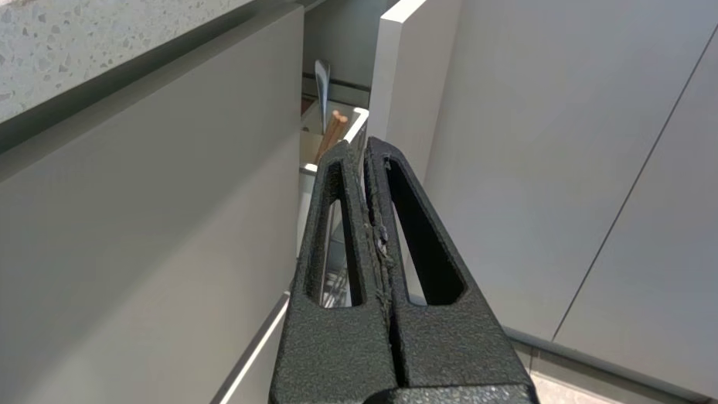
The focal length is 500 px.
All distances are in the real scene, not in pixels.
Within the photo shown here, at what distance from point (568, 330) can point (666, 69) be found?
1.694ft

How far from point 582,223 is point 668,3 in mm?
348

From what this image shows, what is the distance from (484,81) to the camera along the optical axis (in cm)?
76.1

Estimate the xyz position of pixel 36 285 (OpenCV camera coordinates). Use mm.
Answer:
(-154, 40, 227)

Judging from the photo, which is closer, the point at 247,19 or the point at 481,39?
the point at 247,19

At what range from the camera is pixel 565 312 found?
95.8 cm

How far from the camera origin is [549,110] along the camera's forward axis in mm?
756

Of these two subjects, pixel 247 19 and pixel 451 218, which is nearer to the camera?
pixel 247 19

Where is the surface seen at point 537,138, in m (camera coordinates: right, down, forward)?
(0.270, -0.096, 0.788)

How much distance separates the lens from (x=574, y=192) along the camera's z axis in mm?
818

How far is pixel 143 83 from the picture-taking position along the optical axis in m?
0.262

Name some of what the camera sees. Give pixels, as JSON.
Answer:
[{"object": "white caddy", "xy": [358, 127]}, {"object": "rack panel", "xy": [414, 64]}]

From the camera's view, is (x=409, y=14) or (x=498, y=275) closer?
(x=409, y=14)

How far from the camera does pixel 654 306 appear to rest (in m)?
0.880

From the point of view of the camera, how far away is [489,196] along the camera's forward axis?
876 mm

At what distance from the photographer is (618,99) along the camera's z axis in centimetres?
71.4

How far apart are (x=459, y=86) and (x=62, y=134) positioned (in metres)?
0.645

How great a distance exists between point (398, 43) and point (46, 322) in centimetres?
32.9
